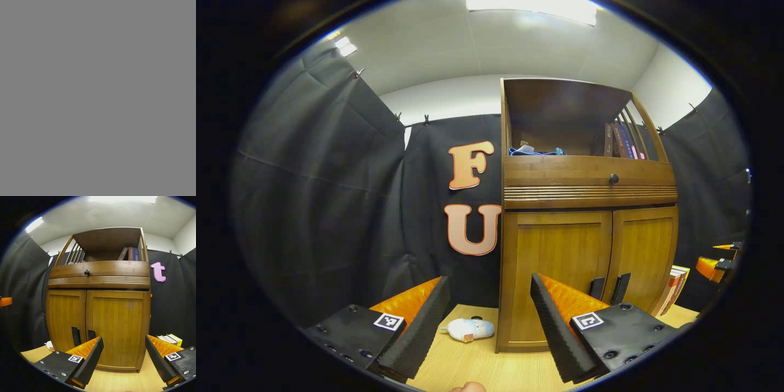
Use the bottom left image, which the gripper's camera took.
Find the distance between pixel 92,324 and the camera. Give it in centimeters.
39.5 centimeters

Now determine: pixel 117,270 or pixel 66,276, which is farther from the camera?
pixel 66,276

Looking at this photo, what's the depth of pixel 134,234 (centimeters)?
56.0 centimeters

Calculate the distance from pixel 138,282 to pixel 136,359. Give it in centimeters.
44.8 centimeters

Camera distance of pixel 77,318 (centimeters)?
42.6 centimeters

